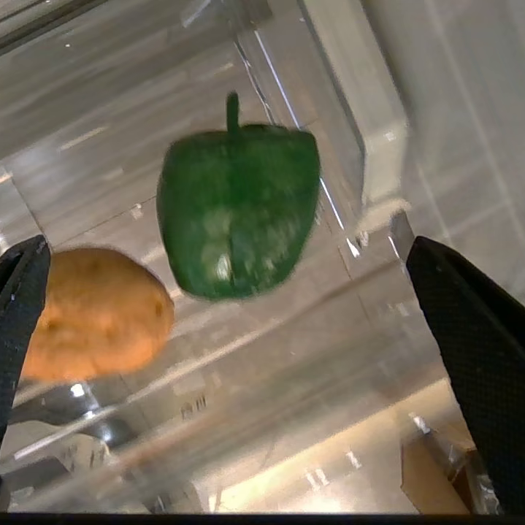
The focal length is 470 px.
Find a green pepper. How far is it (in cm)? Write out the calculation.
Pixel: (240, 172)
Edges: (211, 298), (255, 124)
Size in the image = sqrt((255 - 211)^2 + (298 - 124)^2) = 179 px
Real size: about 7.5 cm
Distance = focal length * real size / size in the image = 470 * 7.5 / 179 = 19.7 cm
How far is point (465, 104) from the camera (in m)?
0.18
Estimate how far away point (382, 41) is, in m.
0.21
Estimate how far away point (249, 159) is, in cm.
18.9
